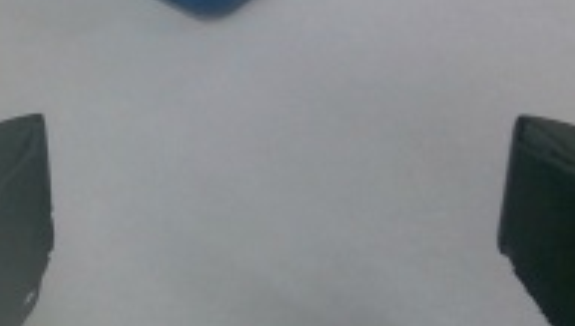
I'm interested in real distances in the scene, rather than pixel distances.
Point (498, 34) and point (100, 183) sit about 120 mm from each other.
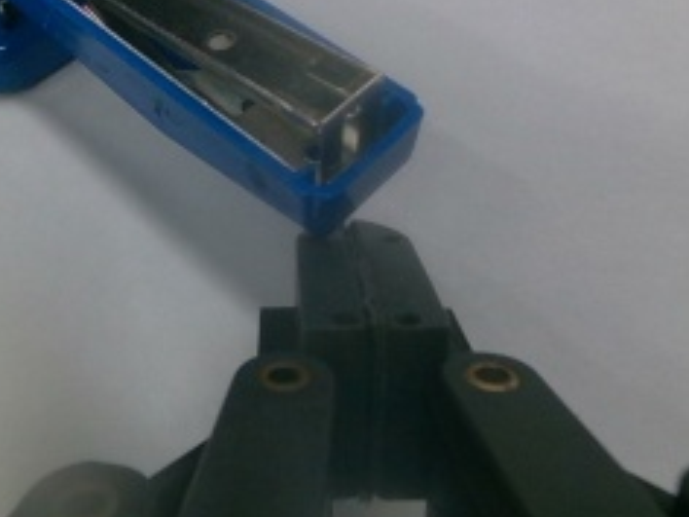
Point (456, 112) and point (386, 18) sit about 32 mm from each other.
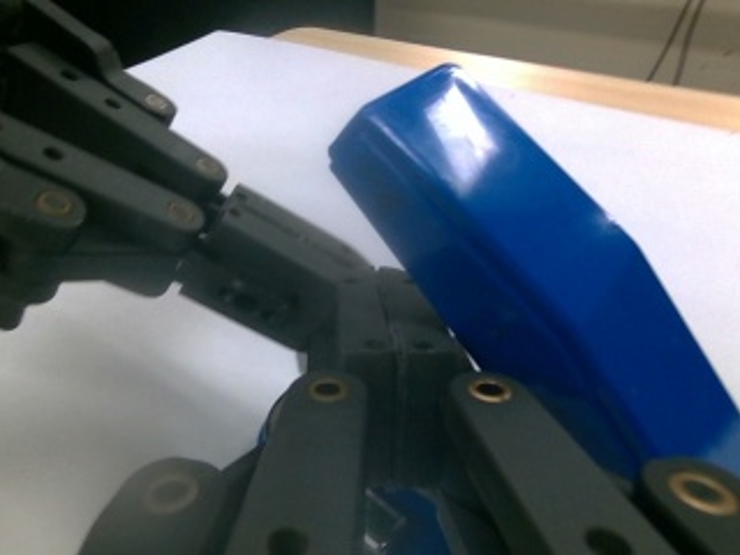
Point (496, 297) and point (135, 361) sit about 139 mm from each other.
